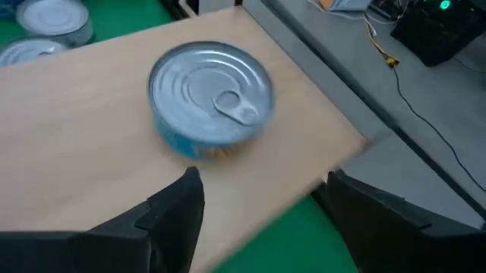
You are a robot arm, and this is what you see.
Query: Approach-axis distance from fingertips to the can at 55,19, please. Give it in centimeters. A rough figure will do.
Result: 28 cm.
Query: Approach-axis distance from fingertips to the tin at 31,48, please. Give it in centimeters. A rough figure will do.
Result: 23 cm.
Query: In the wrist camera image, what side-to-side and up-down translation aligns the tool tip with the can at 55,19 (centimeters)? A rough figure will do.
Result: Left: 28 cm / up: 9 cm.
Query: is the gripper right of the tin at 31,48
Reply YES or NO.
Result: YES.
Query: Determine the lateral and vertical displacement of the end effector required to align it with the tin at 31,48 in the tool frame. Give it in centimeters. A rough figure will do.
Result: Left: 28 cm / up: 5 cm.
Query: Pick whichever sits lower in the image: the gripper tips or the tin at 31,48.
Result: The gripper tips.
